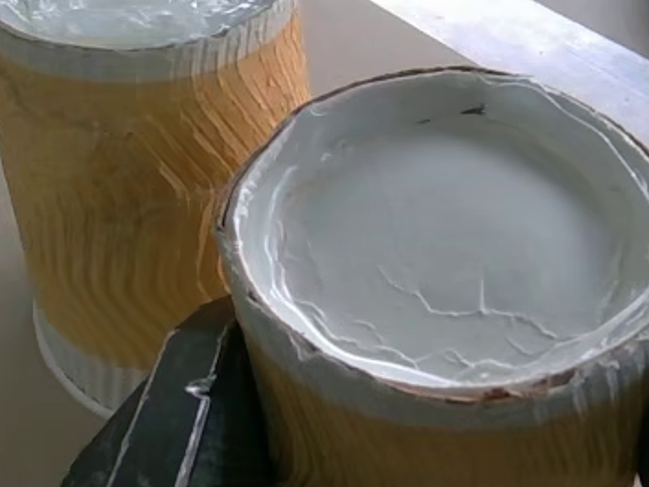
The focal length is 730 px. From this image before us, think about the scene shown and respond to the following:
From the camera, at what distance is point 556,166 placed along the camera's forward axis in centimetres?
8.8

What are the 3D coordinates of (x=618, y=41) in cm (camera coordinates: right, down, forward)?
(10.7, -7.4, 25.4)

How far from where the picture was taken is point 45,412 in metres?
0.14

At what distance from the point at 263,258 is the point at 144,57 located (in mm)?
42

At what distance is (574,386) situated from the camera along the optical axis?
0.07 m

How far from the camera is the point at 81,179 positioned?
0.12 metres

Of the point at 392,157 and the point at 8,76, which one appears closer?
the point at 392,157

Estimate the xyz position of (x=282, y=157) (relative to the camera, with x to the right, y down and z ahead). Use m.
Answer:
(-0.005, -0.011, 0.089)

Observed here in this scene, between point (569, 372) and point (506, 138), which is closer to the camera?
point (569, 372)

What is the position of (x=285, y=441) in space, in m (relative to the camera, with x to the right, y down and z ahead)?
(-0.004, 0.022, 0.082)

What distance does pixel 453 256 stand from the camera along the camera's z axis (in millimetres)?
81

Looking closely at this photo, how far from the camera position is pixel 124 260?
12.6cm

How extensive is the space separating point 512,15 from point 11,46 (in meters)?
0.20

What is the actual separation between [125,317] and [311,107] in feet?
0.20

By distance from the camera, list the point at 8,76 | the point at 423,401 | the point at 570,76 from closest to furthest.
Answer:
the point at 423,401 < the point at 8,76 < the point at 570,76

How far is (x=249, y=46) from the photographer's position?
0.11m

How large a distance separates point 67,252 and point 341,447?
0.247 feet

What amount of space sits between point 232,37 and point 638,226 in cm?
6.5

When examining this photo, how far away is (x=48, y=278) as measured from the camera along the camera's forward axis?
137 mm

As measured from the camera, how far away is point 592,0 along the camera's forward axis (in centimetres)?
27.7

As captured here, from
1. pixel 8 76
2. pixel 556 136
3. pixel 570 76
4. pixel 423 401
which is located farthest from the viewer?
pixel 570 76
